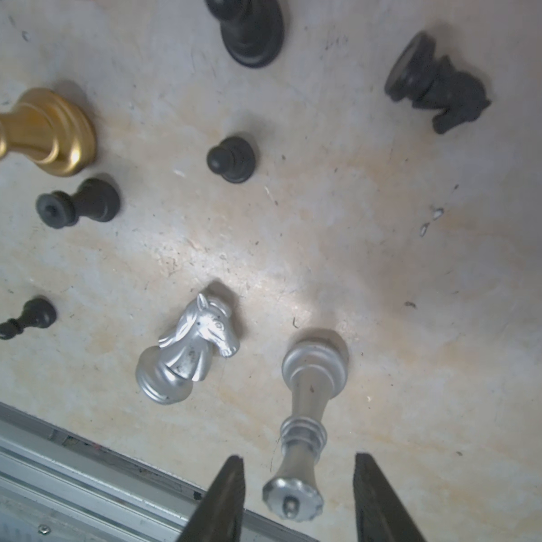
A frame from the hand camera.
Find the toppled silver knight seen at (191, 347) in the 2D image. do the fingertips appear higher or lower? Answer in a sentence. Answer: The fingertips are lower in the 2D image.
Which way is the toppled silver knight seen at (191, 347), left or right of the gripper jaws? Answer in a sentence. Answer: The toppled silver knight seen at (191, 347) is positioned to the gripper's left.
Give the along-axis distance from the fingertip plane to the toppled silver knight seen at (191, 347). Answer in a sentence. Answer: For the fingertips to be even with the toppled silver knight seen at (191, 347), the arm must advance 0.048m.
